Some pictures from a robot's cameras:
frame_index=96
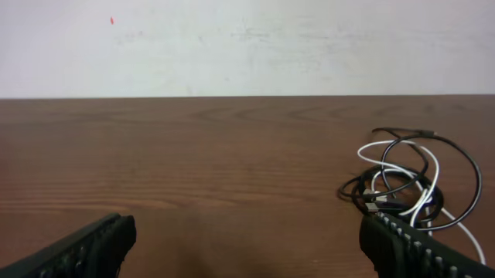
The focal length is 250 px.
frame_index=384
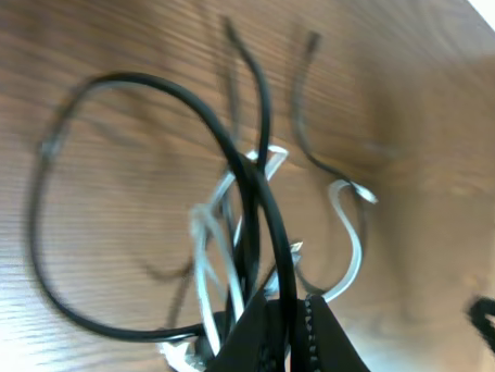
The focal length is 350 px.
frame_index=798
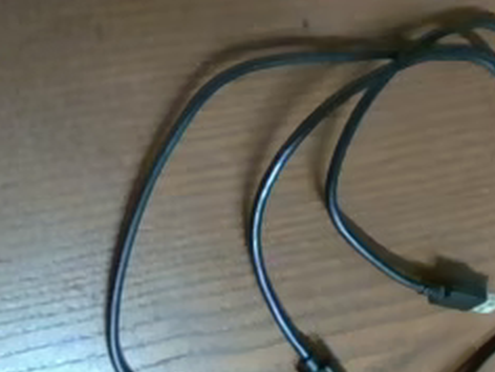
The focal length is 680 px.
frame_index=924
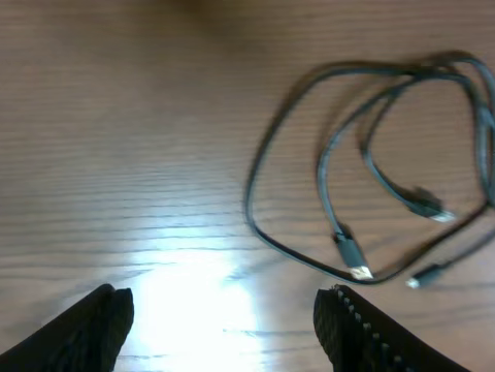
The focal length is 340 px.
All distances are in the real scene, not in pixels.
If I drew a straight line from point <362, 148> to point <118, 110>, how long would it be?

Roughly 174 mm

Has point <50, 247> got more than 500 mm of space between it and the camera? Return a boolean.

False

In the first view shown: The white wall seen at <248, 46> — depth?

Roughly 564 mm

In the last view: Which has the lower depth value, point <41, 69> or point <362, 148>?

Point <41, 69>

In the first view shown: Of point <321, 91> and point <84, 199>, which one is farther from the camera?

Point <321, 91>

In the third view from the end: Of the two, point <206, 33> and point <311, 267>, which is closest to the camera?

Point <206, 33>

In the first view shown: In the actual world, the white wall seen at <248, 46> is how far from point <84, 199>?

Roughly 430 mm

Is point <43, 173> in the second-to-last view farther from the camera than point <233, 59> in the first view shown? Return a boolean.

False

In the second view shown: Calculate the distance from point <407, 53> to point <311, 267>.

Roughly 336 mm

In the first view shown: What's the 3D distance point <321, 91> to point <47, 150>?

Roughly 576 mm

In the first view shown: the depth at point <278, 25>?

Roughly 547 mm

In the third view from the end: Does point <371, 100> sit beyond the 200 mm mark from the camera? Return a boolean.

True

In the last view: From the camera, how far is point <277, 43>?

Roughly 224 mm

